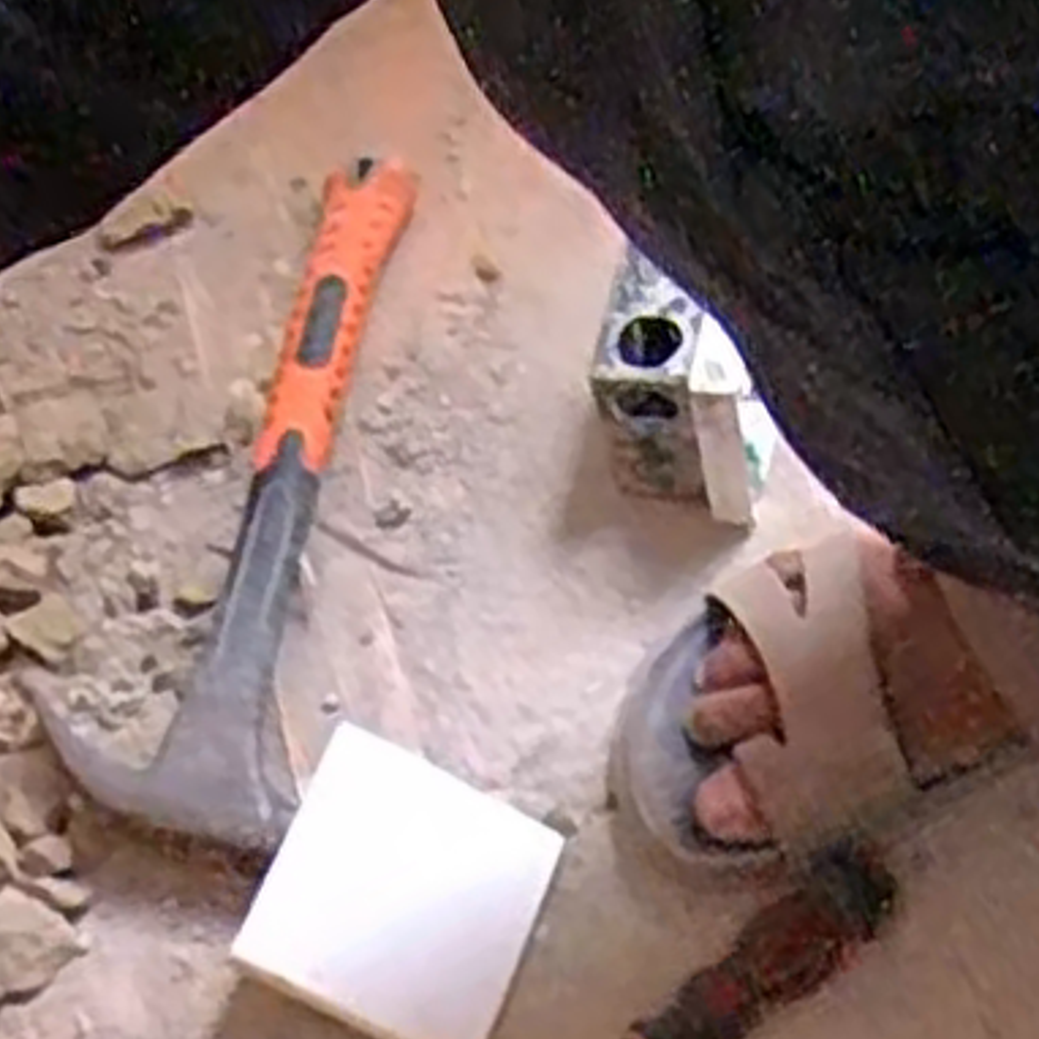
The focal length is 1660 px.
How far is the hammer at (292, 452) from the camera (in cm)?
63.8
